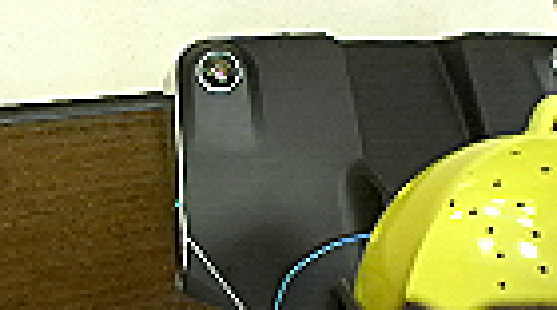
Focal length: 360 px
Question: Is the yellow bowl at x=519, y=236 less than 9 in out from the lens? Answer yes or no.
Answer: yes

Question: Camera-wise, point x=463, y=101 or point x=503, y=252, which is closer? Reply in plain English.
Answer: Point x=503, y=252 sits closer.

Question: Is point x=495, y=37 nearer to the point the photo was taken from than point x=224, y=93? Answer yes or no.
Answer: no

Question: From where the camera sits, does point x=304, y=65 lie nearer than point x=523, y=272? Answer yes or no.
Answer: no

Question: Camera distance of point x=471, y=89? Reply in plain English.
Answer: It's 20.6 in away.

